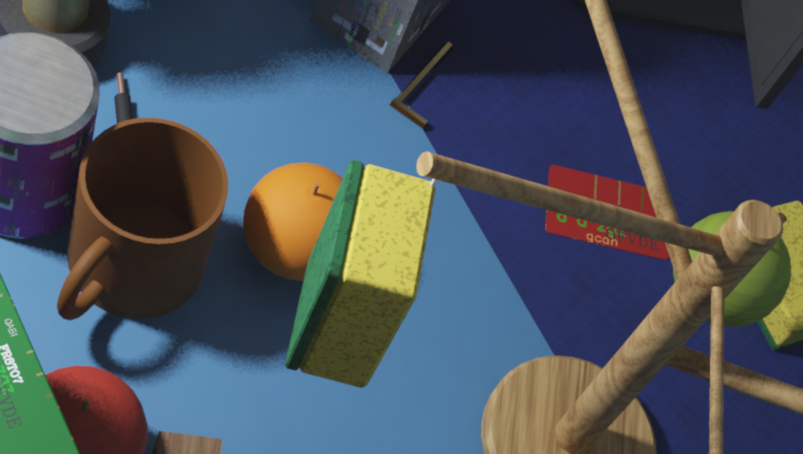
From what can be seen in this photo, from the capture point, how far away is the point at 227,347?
3.063 feet

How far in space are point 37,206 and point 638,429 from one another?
380 mm

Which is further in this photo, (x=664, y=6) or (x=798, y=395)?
(x=664, y=6)

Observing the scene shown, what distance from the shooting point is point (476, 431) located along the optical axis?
0.947 m

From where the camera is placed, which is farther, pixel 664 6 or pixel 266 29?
pixel 664 6

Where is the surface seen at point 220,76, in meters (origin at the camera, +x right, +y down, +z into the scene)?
(-0.118, -0.098, 1.031)

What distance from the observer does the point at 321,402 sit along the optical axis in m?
0.931

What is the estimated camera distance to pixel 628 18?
114.4 centimetres

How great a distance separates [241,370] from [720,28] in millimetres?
458

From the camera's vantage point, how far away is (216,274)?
956 mm

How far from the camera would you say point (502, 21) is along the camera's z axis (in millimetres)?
1117

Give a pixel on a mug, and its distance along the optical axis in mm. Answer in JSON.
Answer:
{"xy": [148, 201], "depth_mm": 965}

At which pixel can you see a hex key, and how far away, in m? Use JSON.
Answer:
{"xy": [417, 83], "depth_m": 1.061}

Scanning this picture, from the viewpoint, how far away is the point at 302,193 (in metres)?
0.923

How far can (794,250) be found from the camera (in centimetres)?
103.6

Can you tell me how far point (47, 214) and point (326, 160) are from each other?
19.0 cm

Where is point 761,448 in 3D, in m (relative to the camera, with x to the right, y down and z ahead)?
(0.226, 0.139, 0.993)

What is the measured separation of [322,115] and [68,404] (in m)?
0.297

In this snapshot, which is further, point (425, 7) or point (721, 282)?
point (425, 7)
